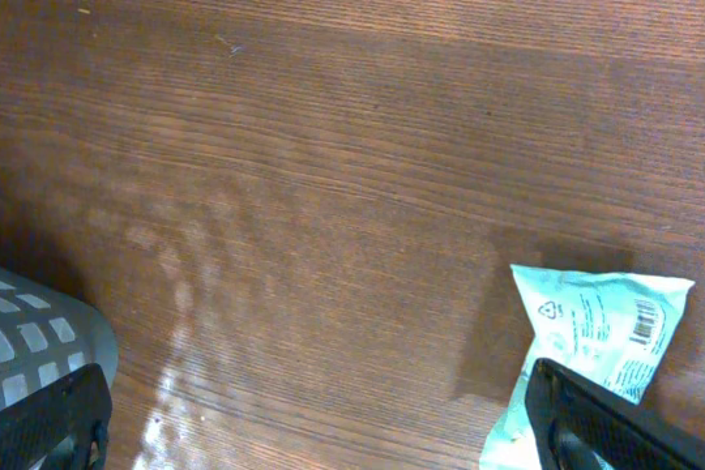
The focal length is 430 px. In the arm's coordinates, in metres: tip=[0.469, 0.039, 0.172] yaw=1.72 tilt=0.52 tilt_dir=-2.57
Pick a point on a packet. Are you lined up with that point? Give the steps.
Packet: pixel (605, 317)
Going straight down, the gripper lands at: (382, 293)
Offset right in the image ≈ 0.113 m
Offset up in the image ≈ -0.004 m
Image right, in the arm's axes = (cos(yaw), sin(yaw)) = (cos(1.72), sin(1.72)) = (-0.149, 0.989)
Image up, in the arm's axes = (-sin(yaw), cos(yaw)) = (-0.989, -0.149)
Move = offset right × image right + offset up × image up = 0.113 × (-0.149, 0.989) + (-0.004) × (-0.989, -0.149) = (-0.013, 0.112) m
New position = tip + move = (0.469, 0.039) + (-0.013, 0.112) = (0.456, 0.151) m
Length of the move = √((-0.013)² + 0.112²) = 0.113 m
Lined up (within 0.02 m)? 0.113 ≥ 0.02, so no
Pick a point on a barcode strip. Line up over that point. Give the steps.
Barcode strip: pixel (646, 308)
Going straight down, the gripper lands at: (382, 293)
Offset right in the image ≈ 0.134 m
Offset up in the image ≈ 0.001 m
Image right, in the arm's axes = (cos(yaw), sin(yaw)) = (cos(1.72), sin(1.72)) = (-0.149, 0.989)
Image up, in the arm's axes = (-sin(yaw), cos(yaw)) = (-0.989, -0.149)
Move = offset right × image right + offset up × image up = 0.134 × (-0.149, 0.989) + 0.001 × (-0.989, -0.149) = (-0.021, 0.132) m
New position = tip + move = (0.469, 0.039) + (-0.021, 0.132) = (0.448, 0.171) m
Length of the move = √((-0.021)² + 0.132²) = 0.134 m
Lined up before moving (within 0.02 m)? 0.134 ≥ 0.02, so no
